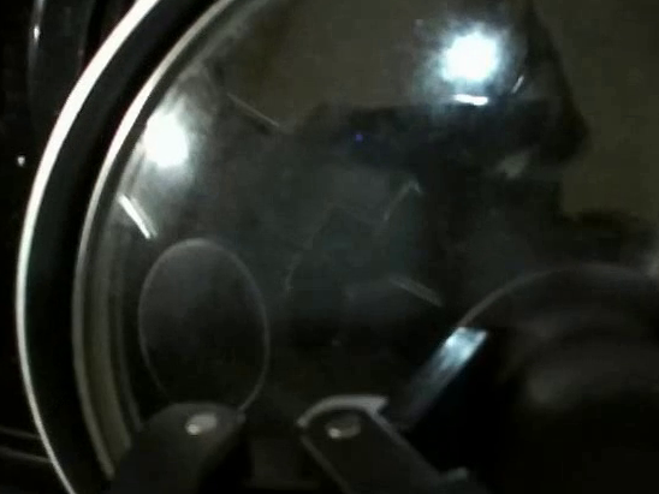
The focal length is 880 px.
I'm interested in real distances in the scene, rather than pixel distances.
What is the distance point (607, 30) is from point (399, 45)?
42mm

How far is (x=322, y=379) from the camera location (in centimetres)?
19.4

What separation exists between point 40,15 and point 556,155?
0.143 m

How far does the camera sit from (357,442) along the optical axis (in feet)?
0.385

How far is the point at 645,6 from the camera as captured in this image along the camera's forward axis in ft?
0.565

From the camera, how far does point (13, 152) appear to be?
25.9 cm

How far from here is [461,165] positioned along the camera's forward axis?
0.181m

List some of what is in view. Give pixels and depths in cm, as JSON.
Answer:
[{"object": "lid", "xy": [332, 194], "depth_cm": 18.4}]

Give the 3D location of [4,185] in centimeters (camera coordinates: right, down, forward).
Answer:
(-9.1, -1.7, 26.2)

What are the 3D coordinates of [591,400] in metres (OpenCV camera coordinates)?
(0.045, 0.027, 0.148)

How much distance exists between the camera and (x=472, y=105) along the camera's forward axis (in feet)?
0.584

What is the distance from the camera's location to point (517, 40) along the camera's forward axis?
17.4 centimetres

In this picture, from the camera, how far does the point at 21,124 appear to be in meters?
0.256

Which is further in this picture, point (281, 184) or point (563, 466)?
point (281, 184)

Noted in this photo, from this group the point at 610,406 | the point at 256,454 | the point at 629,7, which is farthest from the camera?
the point at 629,7

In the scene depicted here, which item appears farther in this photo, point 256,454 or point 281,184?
point 281,184

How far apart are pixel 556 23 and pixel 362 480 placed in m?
0.108

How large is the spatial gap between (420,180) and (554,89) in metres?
0.033
